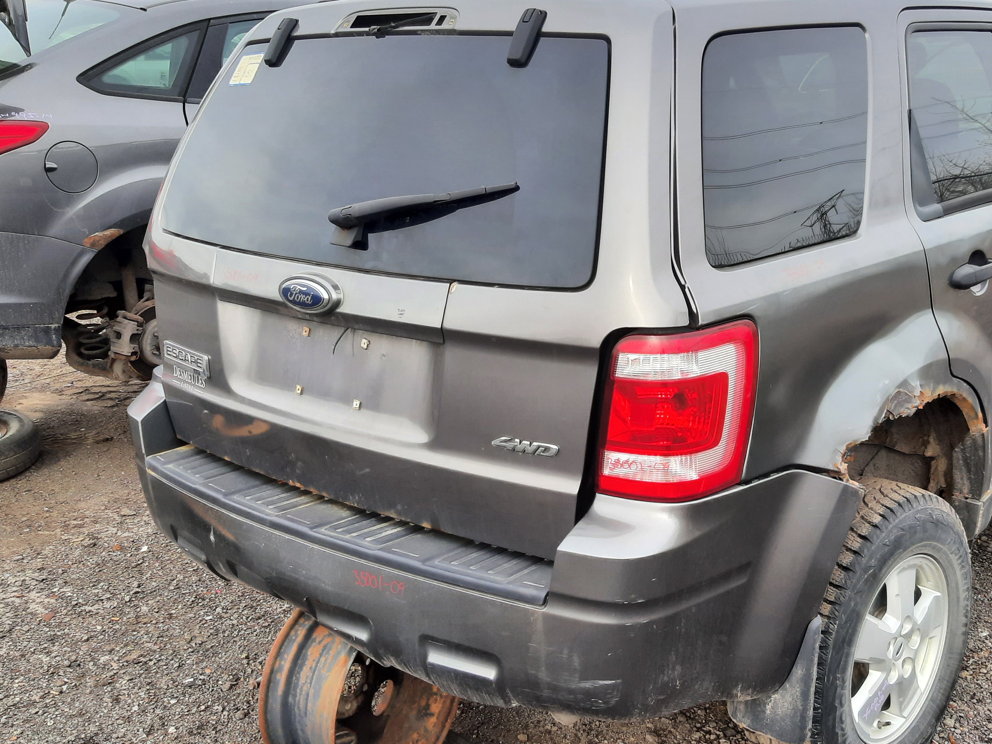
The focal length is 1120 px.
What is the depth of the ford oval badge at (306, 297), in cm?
214.2
